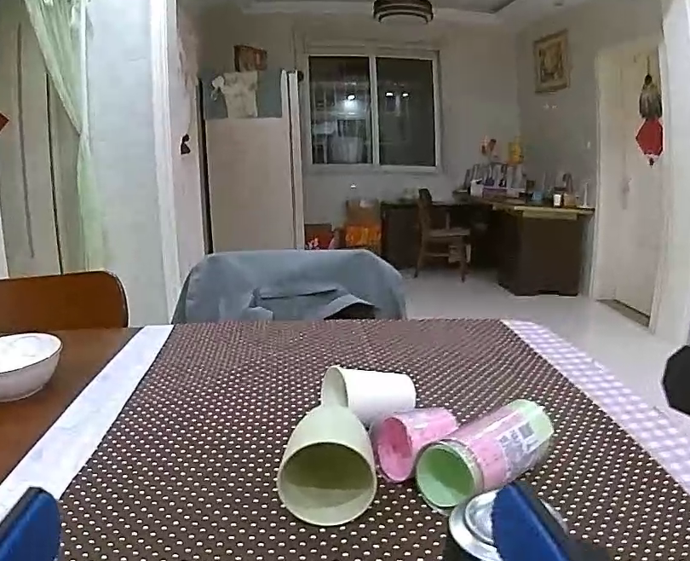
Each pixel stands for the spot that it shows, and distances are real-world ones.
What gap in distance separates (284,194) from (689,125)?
9.926ft

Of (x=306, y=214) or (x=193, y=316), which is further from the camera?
(x=306, y=214)

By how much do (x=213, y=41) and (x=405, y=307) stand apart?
3.951 meters

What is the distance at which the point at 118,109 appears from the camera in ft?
7.522

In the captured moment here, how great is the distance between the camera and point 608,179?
3.913m

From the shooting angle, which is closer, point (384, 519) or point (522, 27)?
point (384, 519)

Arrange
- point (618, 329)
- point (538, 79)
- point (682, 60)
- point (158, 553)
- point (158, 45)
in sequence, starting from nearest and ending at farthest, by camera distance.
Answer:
point (158, 553) → point (158, 45) → point (682, 60) → point (618, 329) → point (538, 79)

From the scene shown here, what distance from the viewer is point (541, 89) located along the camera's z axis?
4744 mm

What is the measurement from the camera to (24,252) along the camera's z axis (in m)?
2.190

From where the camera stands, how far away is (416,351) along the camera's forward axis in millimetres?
804

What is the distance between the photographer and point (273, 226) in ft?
13.512

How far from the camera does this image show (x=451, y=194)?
5.447 m

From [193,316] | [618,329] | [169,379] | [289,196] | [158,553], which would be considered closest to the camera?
[158,553]

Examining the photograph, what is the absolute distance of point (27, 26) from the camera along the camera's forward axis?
1980mm

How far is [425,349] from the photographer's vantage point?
814mm

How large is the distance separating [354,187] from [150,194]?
3168 millimetres

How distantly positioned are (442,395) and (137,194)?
2146 mm

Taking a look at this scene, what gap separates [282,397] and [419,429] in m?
0.239

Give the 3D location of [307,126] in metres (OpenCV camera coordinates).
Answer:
(-0.353, -1.571, 5.184)

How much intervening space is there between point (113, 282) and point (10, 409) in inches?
20.79

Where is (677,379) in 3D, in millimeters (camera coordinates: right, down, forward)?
(97, 25, 127)

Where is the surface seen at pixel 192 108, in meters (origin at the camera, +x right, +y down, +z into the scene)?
(-1.011, -1.209, 3.387)

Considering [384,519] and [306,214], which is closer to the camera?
[384,519]
